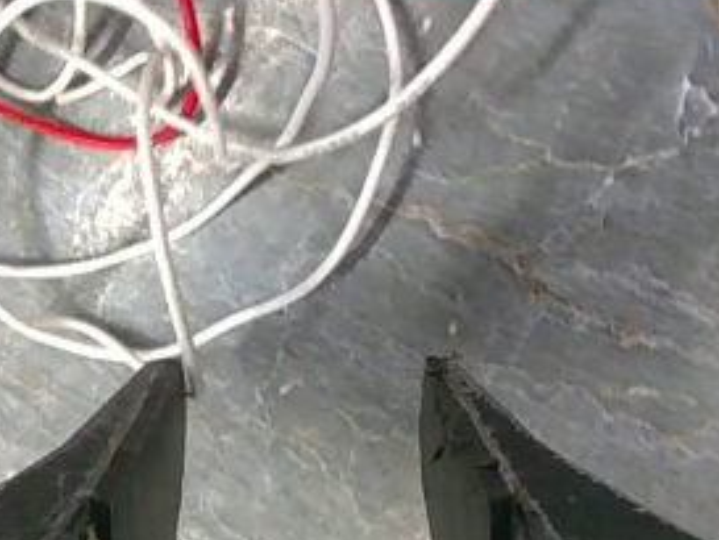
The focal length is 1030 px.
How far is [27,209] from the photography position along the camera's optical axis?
168 millimetres

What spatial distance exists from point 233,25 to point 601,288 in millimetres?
67

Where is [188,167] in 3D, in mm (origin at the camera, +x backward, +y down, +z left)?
(-161, -16, 27)

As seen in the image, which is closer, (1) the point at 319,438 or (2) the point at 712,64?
(2) the point at 712,64

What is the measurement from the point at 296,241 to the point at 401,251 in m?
0.017

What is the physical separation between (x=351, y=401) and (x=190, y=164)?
0.148 feet

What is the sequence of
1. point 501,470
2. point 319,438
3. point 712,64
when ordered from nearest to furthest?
1. point 501,470
2. point 712,64
3. point 319,438

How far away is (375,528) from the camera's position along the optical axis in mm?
168

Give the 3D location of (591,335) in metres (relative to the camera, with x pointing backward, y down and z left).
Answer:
(-0.154, 0.010, -0.034)

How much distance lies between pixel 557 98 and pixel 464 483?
0.206 ft

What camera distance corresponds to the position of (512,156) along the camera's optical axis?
0.493ft

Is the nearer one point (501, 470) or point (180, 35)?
point (501, 470)

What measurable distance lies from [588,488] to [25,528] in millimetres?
51

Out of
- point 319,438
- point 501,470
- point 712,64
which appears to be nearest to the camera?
point 501,470

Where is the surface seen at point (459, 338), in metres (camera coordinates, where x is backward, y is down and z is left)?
(-0.158, 0.010, -0.015)

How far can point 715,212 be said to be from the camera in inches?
5.76

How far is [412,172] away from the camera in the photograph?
15.4 centimetres

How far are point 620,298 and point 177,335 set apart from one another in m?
0.069

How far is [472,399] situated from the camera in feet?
0.414

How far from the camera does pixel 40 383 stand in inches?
6.88

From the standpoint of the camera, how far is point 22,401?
176 mm

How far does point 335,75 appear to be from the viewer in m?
0.153
